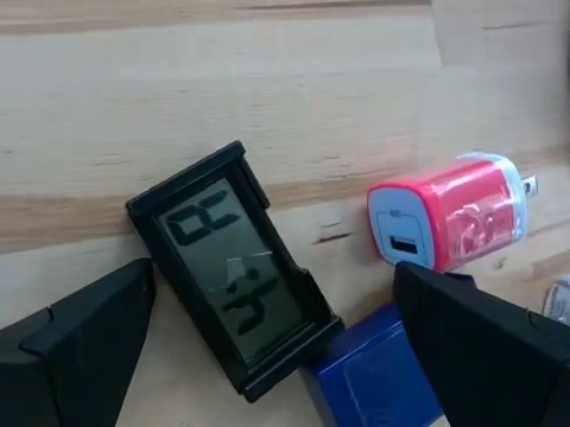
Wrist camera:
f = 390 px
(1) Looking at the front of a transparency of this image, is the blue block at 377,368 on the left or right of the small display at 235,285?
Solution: right
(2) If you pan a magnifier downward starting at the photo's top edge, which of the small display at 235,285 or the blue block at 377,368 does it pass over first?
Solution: the small display
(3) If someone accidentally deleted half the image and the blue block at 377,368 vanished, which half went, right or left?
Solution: right
